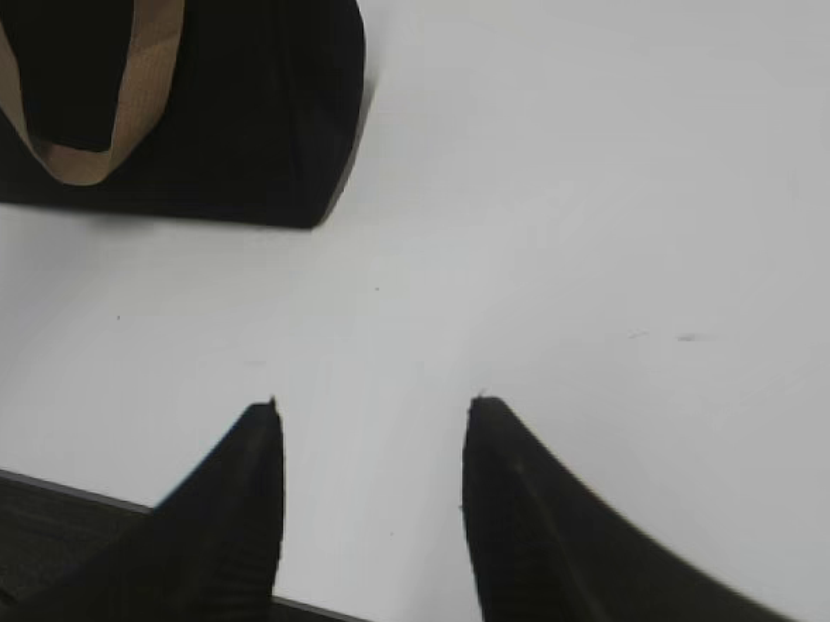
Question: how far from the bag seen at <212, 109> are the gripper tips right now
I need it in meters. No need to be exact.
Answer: about 0.28 m

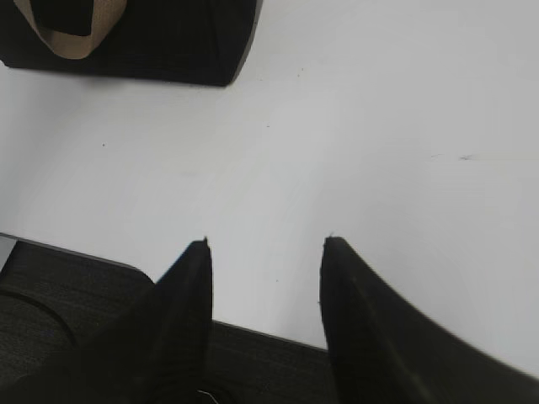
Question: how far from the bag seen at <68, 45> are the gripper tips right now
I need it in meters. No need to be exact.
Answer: about 0.32 m

